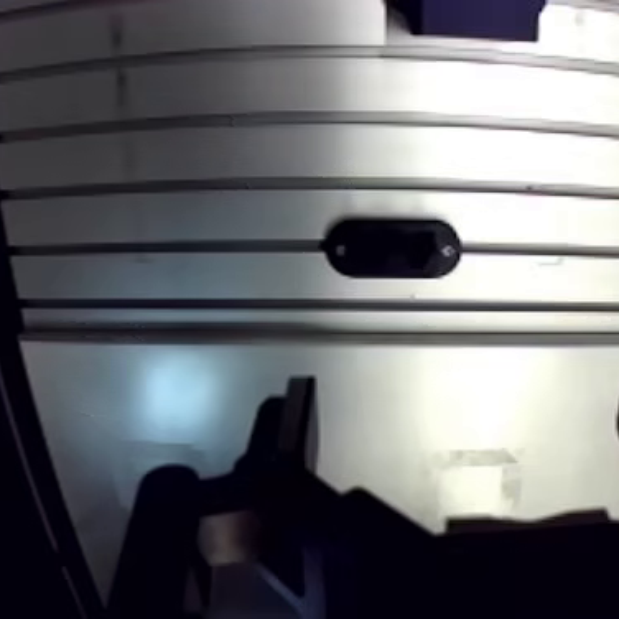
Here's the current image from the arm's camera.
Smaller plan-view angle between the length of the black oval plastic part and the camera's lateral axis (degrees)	2
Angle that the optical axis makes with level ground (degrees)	66
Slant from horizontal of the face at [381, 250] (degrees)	15
